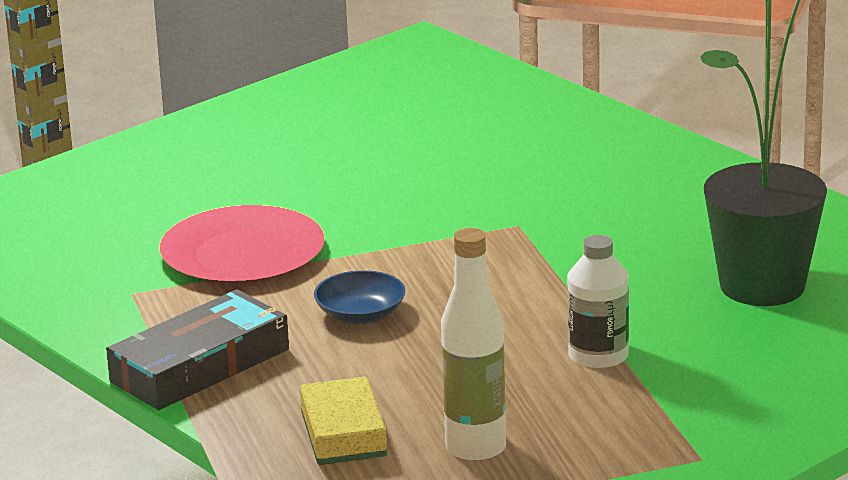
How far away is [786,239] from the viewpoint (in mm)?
2823

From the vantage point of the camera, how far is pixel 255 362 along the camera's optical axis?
2795 mm

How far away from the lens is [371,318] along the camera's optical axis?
2844mm

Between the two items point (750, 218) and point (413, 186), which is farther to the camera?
point (413, 186)

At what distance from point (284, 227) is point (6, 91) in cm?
204.0

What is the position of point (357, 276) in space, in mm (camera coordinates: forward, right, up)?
(2920, -72, -40)

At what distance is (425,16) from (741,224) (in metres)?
2.477

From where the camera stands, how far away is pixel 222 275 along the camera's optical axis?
9.684 feet

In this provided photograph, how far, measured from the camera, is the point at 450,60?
3.485 m

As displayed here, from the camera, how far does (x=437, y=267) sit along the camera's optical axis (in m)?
2.977

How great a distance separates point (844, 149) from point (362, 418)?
2.183m

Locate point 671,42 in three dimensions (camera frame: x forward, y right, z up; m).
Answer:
(5.082, 0.467, 0.373)

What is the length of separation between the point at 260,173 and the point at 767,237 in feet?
2.232

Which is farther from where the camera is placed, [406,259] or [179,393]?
[406,259]

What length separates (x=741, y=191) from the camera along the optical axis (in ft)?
9.370

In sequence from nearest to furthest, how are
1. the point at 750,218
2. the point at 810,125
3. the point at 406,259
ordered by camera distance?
the point at 750,218, the point at 406,259, the point at 810,125

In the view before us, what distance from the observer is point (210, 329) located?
2781 millimetres
